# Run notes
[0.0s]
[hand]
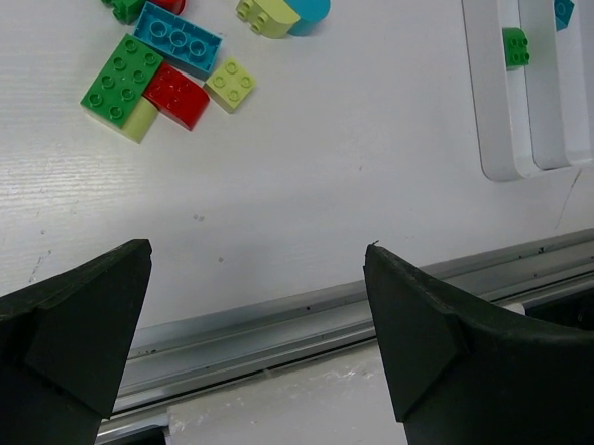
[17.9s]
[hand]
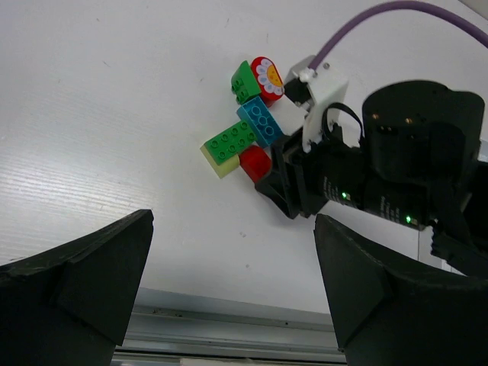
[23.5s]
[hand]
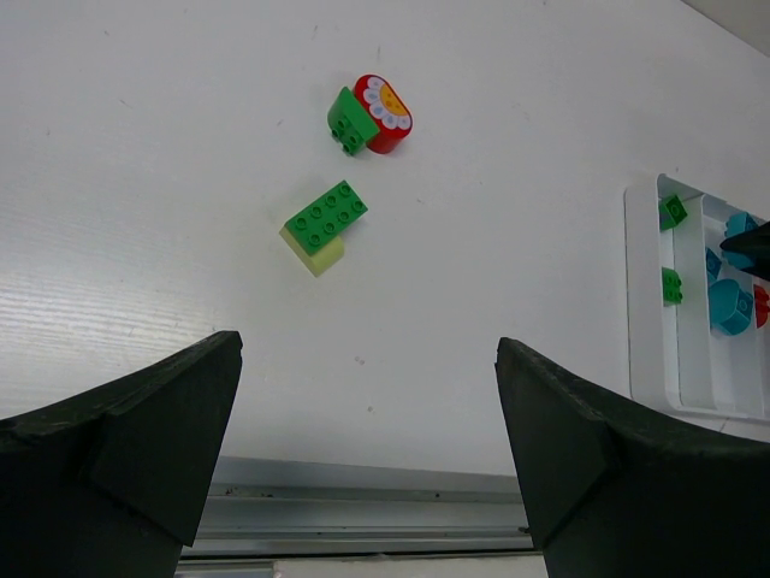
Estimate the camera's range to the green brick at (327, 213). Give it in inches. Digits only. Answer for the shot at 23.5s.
14.6
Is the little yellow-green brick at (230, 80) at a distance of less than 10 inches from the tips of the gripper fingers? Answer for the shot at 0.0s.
Yes.
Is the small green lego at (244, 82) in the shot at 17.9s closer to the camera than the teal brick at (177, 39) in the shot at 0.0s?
No.
